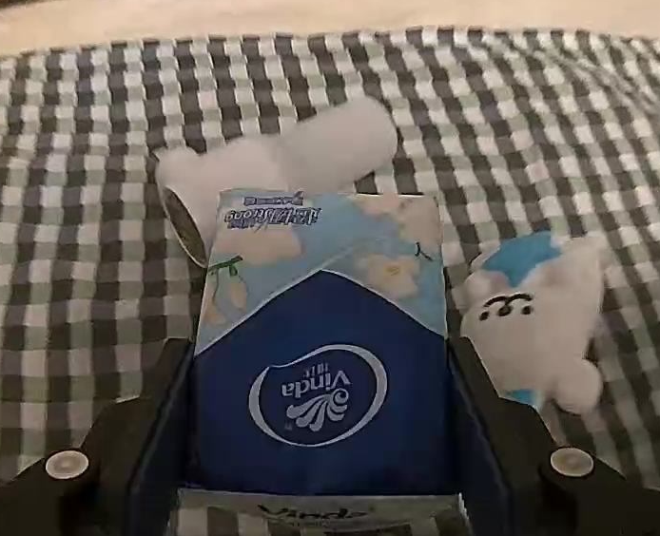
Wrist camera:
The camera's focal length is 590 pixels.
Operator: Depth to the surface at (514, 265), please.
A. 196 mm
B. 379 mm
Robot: A. 196 mm
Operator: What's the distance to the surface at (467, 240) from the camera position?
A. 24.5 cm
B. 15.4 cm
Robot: A. 24.5 cm
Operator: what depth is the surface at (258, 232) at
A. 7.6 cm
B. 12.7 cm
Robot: B. 12.7 cm
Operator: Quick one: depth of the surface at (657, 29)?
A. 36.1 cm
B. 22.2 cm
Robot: A. 36.1 cm
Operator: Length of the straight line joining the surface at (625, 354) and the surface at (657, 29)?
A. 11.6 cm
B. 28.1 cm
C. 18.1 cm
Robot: B. 28.1 cm
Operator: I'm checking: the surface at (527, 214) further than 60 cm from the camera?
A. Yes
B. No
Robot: B. No
